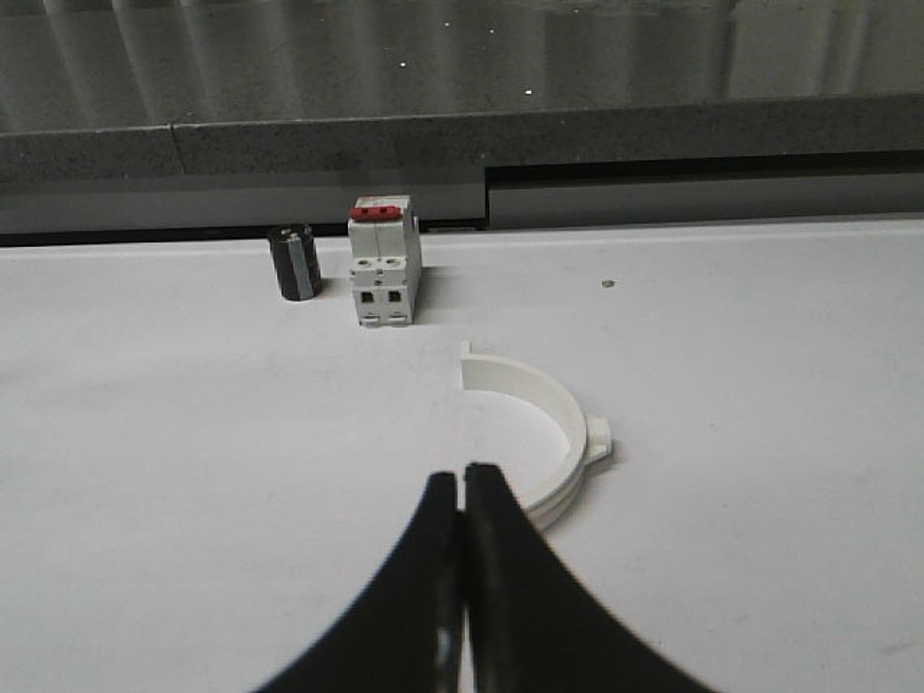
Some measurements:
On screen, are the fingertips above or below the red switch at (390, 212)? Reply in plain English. In the 2D image, the fingertips are below the red switch at (390, 212).
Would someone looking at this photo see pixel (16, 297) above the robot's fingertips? Yes.
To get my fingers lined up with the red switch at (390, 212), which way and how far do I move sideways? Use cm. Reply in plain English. The lateral offset of the red switch at (390, 212) from the gripper fingertips is 4.6 centimetres to the left.
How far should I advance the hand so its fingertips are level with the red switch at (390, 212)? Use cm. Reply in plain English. Only counting the approach direction, the red switch at (390, 212) is forward of the fingertip plane by 33.2 centimetres.
